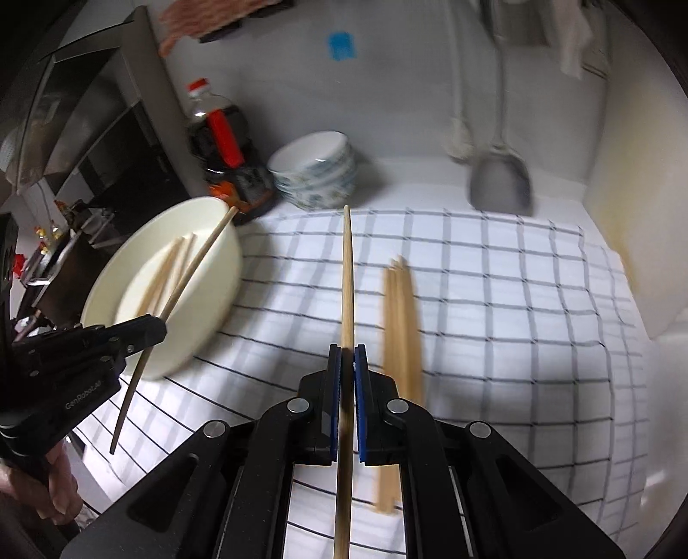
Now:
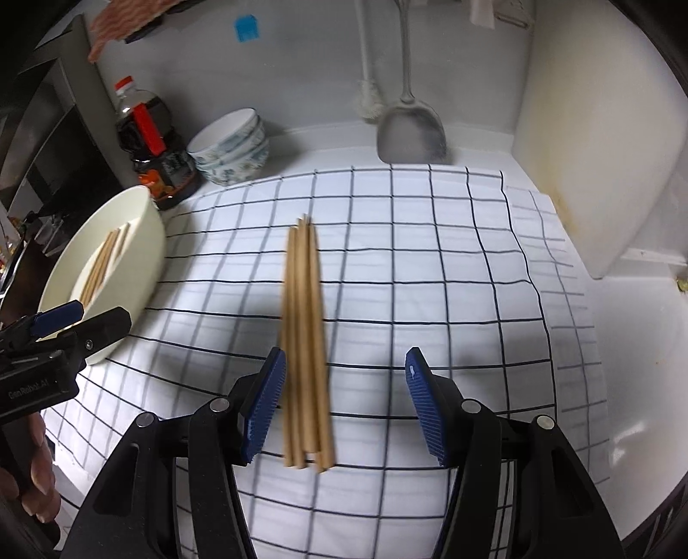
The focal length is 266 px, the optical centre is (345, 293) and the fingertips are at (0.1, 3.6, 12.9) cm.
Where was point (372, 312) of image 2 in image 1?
[468, 367]
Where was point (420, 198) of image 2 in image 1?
[511, 250]
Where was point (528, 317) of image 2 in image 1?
[598, 377]
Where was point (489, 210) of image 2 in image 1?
[570, 267]
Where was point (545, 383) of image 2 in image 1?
[604, 439]
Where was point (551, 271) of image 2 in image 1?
[618, 332]
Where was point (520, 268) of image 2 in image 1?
[595, 329]
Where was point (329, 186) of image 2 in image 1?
[422, 228]
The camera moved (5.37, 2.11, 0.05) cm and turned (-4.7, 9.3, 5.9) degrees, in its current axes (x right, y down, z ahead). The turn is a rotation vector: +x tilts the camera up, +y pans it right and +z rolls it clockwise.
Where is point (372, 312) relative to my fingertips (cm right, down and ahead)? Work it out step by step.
Match in image 1: (468, 367)
Lens distortion: too large to triangulate
Depth ≈ 22.4 cm
Right of the camera = (x - centre x) * depth / focal length = (372 - 345) * 22.4 / 266 = 2.3 cm
Down from the camera = (y - centre y) * depth / focal length = (312 - 293) * 22.4 / 266 = 1.6 cm
Offset = (right, down, depth) - fingertips = (2.3, 1.6, 22.4) - (0.1, 3.6, 12.9) = (2.2, -2.0, 9.5) cm
Between the fingers? no
